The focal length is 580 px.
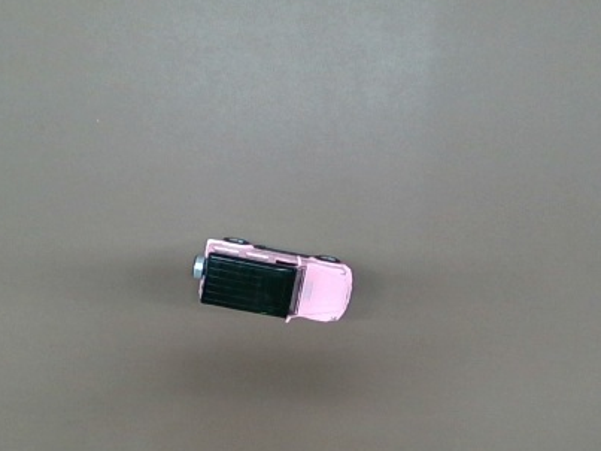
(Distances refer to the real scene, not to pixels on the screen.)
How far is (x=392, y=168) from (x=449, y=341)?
165 millimetres

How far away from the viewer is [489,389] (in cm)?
52.7

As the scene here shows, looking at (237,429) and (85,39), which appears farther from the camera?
(237,429)

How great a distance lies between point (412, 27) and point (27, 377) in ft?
1.491

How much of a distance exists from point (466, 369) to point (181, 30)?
1.265 feet

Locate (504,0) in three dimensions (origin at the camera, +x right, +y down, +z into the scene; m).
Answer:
(0.167, -0.183, 0.490)

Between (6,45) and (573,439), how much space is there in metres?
0.613

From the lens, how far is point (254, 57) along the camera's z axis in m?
0.488

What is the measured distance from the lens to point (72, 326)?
1.663 feet

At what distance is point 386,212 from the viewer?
0.507 meters

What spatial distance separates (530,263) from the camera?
1.692 feet

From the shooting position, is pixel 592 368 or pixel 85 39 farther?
pixel 592 368

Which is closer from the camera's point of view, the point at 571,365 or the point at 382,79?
the point at 382,79

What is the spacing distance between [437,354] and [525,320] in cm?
8.5

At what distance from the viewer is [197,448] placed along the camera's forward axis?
52.4cm

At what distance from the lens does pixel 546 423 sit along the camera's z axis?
533 mm

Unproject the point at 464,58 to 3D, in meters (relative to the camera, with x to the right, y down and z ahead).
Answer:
(0.136, -0.137, 0.494)

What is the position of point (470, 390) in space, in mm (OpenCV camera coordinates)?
(157, 152, 527)

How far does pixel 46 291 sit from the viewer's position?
0.503 metres

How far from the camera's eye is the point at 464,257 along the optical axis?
1.684 ft

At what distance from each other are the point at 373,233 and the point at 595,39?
0.797ft
